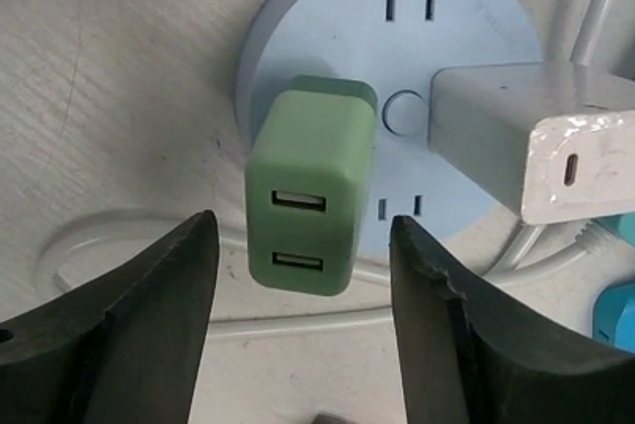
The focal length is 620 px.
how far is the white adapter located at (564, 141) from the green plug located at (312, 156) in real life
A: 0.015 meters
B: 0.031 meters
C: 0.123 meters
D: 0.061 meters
D
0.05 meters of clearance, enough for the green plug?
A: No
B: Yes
B
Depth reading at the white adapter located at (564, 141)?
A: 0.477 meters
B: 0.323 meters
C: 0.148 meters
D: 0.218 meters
C
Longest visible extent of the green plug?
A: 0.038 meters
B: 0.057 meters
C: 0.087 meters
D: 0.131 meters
B
